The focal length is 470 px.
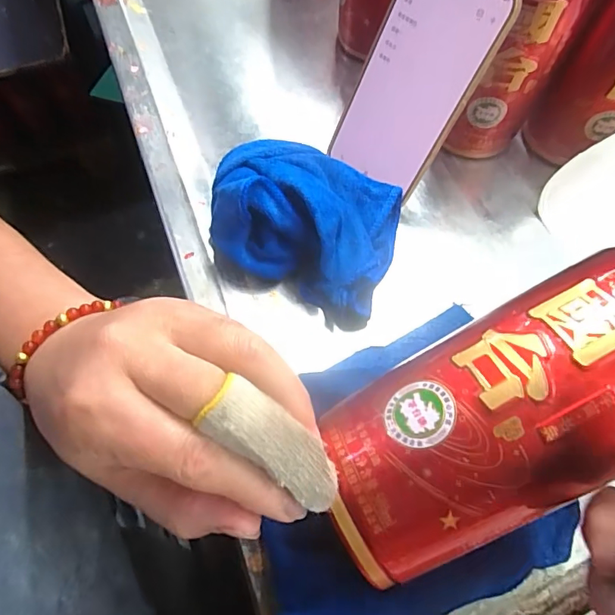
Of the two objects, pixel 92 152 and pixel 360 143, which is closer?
pixel 360 143

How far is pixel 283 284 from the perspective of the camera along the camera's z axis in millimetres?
327

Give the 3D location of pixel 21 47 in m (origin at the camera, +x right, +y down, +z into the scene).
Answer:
(-0.595, -0.546, 0.980)

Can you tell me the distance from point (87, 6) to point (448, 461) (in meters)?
1.891

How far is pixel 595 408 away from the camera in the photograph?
0.169 metres

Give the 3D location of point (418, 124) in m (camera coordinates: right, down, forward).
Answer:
(0.077, -0.127, 0.316)

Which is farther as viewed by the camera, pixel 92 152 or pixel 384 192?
pixel 92 152

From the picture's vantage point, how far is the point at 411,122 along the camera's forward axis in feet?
1.046

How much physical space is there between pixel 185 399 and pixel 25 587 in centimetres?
10.3

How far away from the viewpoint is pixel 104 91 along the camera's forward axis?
0.757 metres

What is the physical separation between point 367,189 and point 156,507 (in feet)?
0.790

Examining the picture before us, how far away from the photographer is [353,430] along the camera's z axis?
19.5 centimetres

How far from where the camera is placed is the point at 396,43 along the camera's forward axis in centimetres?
30.4

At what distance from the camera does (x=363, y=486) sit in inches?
7.21

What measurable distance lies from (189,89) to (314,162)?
17.4cm

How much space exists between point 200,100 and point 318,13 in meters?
0.172

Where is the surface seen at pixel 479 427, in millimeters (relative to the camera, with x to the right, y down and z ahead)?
(65, 44, 177)

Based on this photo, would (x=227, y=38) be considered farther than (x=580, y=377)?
Yes

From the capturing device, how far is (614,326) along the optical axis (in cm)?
17.3

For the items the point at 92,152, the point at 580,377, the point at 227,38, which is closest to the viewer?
the point at 580,377

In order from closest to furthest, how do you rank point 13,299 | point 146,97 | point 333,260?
point 13,299, point 333,260, point 146,97

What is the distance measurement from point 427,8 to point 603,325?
227 millimetres

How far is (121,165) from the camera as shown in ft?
3.563
